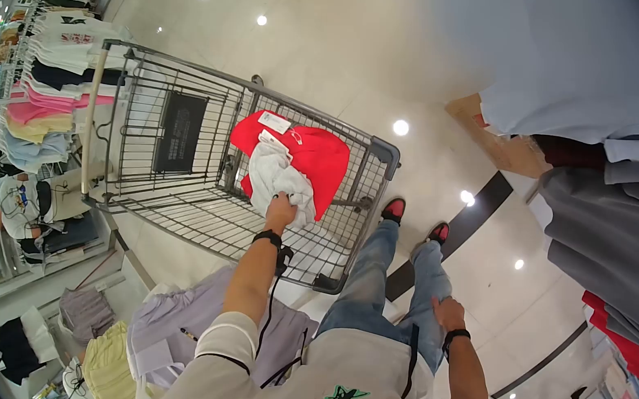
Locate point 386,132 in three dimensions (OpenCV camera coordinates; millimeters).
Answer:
(334, -328, 1179)

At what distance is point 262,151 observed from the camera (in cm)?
75.7

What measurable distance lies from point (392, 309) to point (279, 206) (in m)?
0.91

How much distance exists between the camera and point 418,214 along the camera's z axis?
1.17 meters

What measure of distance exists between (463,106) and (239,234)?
0.87 metres

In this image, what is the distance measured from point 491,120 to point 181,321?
911 mm

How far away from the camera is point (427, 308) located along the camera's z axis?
61.3cm

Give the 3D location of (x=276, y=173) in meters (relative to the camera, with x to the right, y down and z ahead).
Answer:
(-0.128, -0.076, 0.734)

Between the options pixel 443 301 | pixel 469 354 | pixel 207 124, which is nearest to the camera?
pixel 469 354

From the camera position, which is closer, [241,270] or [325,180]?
[241,270]

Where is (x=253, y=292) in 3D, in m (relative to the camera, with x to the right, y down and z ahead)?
(-0.108, 0.152, 0.379)

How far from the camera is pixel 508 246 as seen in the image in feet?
3.21

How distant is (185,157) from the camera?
0.73m

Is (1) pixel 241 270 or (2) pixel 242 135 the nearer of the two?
(1) pixel 241 270

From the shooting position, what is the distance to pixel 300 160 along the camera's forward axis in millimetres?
771

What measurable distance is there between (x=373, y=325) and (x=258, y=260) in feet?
1.06

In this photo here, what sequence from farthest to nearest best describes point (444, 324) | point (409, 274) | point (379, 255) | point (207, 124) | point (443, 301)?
point (409, 274) > point (379, 255) > point (207, 124) > point (443, 301) > point (444, 324)

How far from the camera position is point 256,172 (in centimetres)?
75.7

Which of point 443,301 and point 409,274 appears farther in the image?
point 409,274

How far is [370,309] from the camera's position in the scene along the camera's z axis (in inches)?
22.96

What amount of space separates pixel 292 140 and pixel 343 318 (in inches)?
20.74

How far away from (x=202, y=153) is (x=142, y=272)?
175.2 cm

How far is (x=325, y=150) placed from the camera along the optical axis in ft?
2.44
